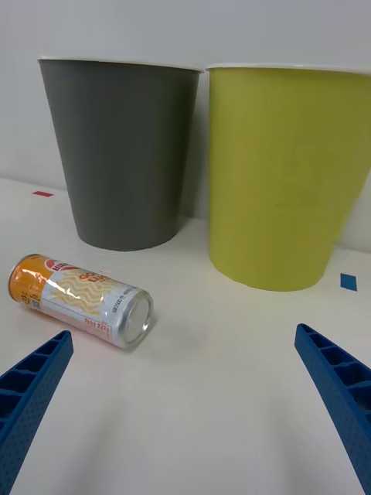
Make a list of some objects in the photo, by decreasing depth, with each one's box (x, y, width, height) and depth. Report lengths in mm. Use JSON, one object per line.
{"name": "dark gray cup", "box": [39, 59, 161, 192], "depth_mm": 337}
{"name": "yellow-green cup", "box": [208, 64, 163, 227], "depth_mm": 276}
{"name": "orange and white can", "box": [9, 254, 144, 94], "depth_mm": 244}

